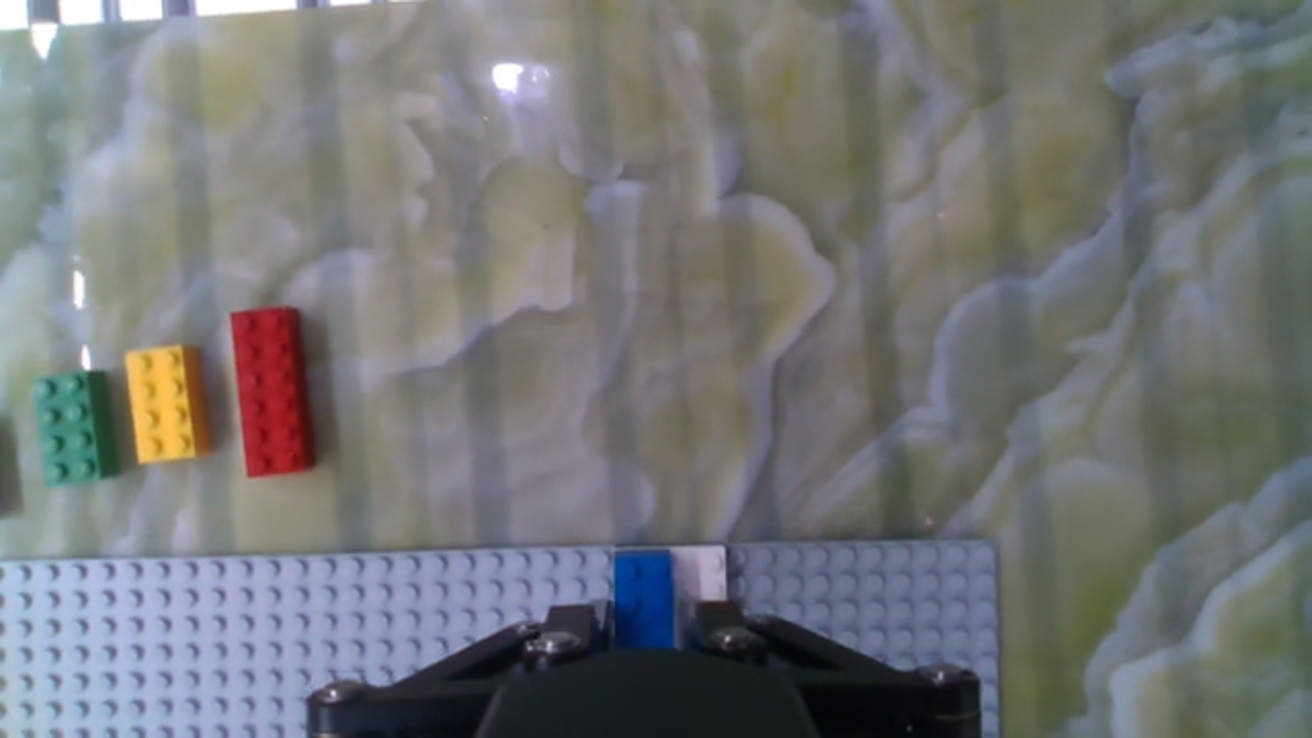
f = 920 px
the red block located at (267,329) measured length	4.6 centimeters
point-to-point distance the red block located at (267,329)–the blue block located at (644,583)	12.8 centimeters
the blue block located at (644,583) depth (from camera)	25.8 centimeters
